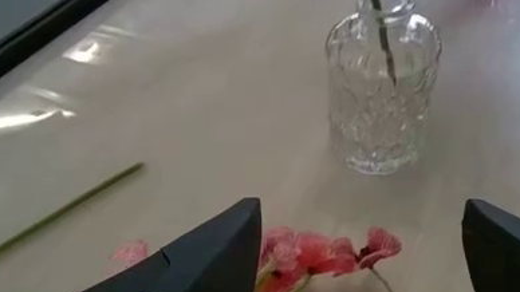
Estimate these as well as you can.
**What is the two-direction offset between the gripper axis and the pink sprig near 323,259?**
0.6 centimeters to the left, 6.9 centimeters down

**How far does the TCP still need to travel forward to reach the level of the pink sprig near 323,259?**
8.6 centimeters

